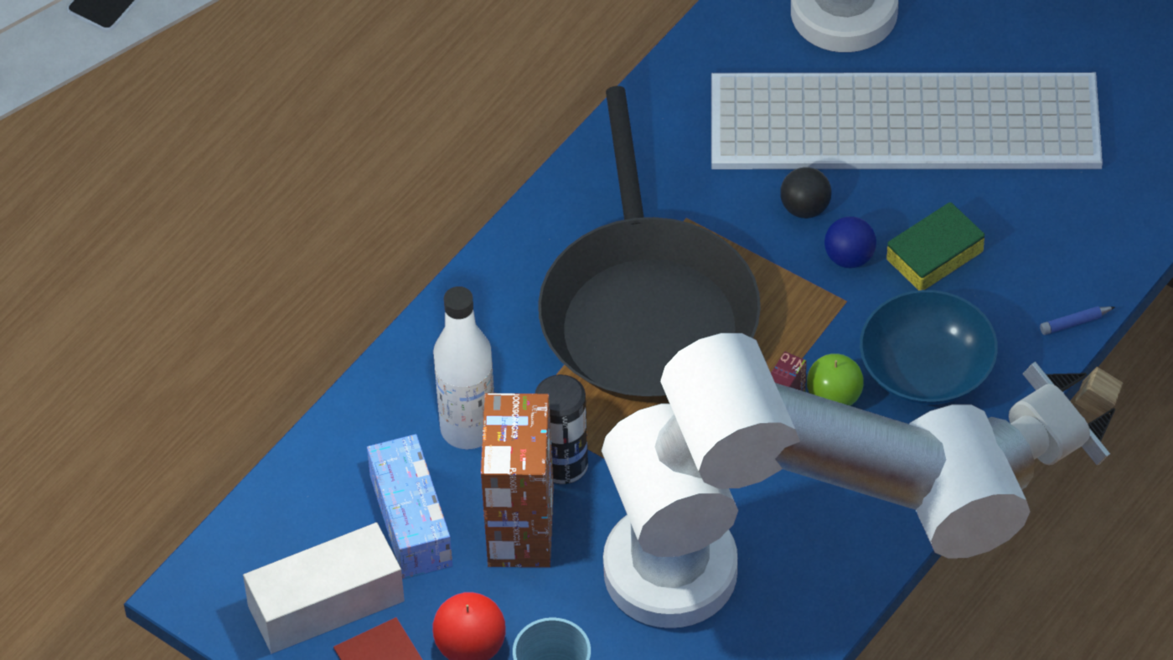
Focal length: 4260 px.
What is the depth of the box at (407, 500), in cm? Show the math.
Physical span: about 14.6 cm
Opposite edges: (389, 441), (430, 571)
Span in pixels = sqrt((430 - 389)^2 + (571 - 441)^2) = 136 px
Distance = focal length * physical span / span in pixels = 4260 * 14.6 / 136 = 457.3 cm
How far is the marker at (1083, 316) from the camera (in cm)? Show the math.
Physical span: about 8.7 cm
Opposite edges: (1040, 329), (1114, 307)
Span in pixels = sqrt((1114 - 1040)^2 + (329 - 307)^2) = 77 px
Distance = focal length * physical span / span in pixels = 4260 * 8.7 / 77 = 481.3 cm
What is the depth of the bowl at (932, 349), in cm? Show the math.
Physical span: about 13.5 cm
Opposite edges: (885, 302), (972, 389)
Span in pixels = sqrt((972 - 885)^2 + (389 - 302)^2) = 123 px
Distance = focal length * physical span / span in pixels = 4260 * 13.5 / 123 = 467.6 cm
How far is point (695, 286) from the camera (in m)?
4.66
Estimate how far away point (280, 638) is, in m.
4.38
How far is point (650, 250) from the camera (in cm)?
467.7
